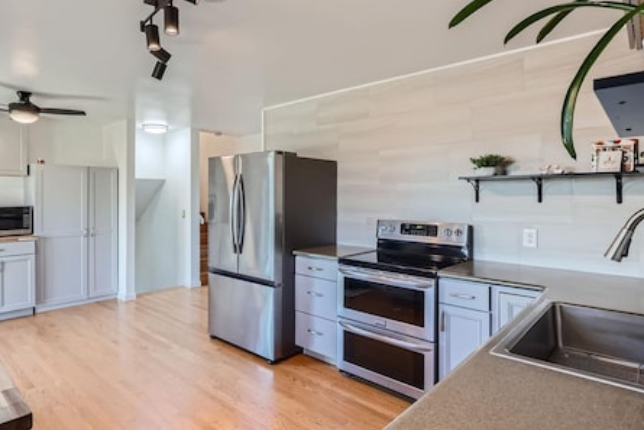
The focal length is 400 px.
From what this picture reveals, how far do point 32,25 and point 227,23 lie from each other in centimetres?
111

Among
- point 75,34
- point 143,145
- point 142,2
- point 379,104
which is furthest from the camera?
point 143,145

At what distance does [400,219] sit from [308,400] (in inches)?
59.8

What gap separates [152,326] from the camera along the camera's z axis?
160 inches

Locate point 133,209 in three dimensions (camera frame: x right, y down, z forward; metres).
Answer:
(-2.45, -0.08, 4.97)

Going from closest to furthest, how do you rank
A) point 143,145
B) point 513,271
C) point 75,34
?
point 75,34, point 513,271, point 143,145

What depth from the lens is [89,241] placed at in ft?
15.3

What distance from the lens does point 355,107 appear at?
3.63 m

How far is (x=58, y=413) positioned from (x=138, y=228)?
3.92 m

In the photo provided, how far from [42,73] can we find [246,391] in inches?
112

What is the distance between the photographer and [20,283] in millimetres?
4083

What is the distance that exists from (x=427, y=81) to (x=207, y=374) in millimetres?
2818

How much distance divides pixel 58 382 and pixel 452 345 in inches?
108

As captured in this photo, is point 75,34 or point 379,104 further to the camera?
point 379,104

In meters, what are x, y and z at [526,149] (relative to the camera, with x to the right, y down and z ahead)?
(1.32, -0.44, 2.81)

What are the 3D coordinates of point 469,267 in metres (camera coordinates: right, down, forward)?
(0.93, 0.32, 2.74)

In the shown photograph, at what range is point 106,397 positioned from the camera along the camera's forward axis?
2.66 meters

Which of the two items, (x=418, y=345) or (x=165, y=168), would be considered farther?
(x=165, y=168)

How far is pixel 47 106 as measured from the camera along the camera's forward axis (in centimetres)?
395

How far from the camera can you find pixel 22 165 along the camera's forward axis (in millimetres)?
4257

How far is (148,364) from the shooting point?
3190 mm

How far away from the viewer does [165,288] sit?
5.67m
